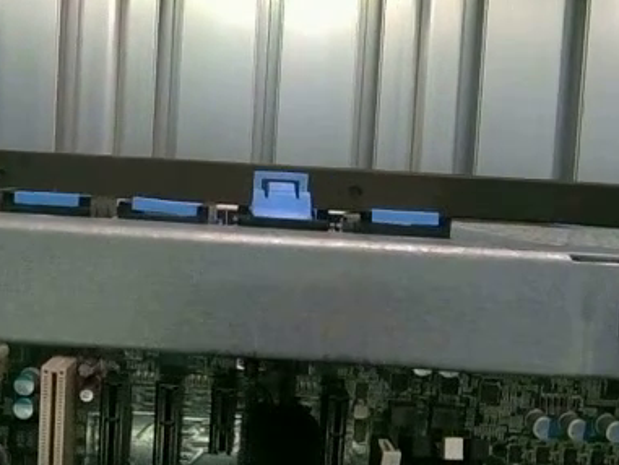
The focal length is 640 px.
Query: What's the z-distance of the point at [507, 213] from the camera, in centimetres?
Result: Roughly 24 centimetres.
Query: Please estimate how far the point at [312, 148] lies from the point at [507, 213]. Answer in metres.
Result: It's about 0.08 metres.
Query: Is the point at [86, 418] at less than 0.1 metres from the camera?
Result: No.
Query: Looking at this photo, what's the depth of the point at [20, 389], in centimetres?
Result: Roughly 23 centimetres from the viewpoint.
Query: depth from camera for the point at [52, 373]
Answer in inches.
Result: Roughly 9 inches from the viewpoint.
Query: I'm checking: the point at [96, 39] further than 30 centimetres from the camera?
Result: No.
